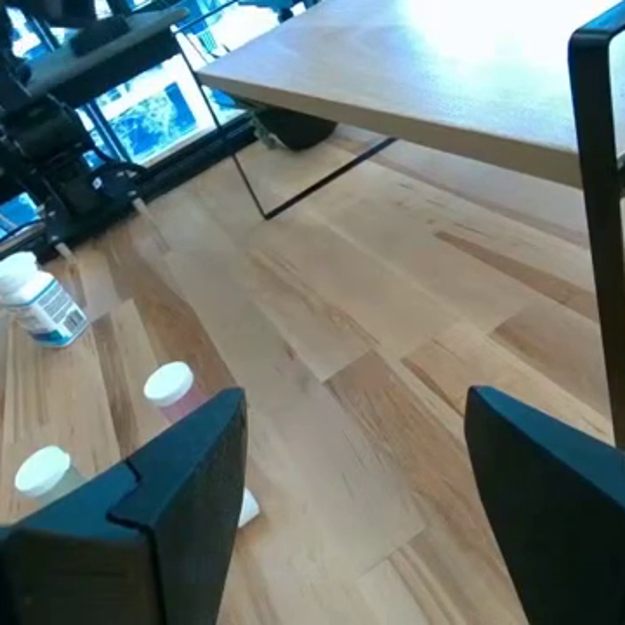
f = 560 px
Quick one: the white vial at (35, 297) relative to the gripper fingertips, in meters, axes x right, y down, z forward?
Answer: -0.243, -0.032, 0.361
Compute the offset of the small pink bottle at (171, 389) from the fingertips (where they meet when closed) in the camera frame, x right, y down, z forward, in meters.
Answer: -0.084, 0.021, 0.185
